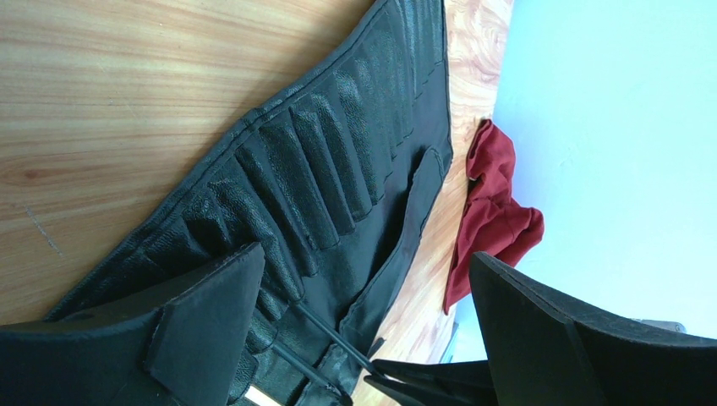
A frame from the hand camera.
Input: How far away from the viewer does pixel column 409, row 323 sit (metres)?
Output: Roughly 0.414 m.
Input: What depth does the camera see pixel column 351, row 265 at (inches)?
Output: Roughly 8.8 in.
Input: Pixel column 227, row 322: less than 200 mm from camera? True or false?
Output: True.
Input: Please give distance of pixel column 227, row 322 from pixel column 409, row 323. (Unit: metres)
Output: Roughly 0.331 m.
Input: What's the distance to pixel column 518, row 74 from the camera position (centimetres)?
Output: Roughly 64.5 cm.
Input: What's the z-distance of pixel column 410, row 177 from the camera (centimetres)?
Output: Roughly 29.6 cm.
